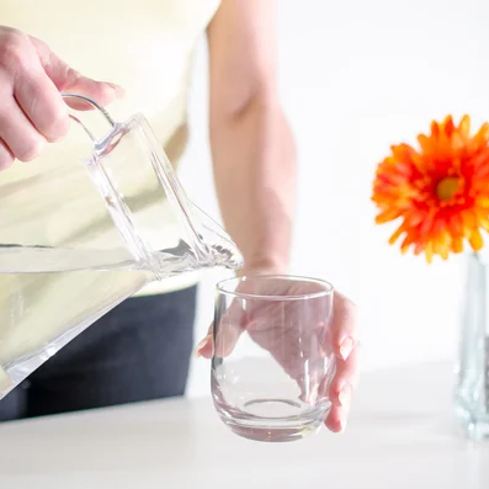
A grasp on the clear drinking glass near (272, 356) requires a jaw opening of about 2.9 inches.
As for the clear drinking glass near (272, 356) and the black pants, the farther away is the black pants.
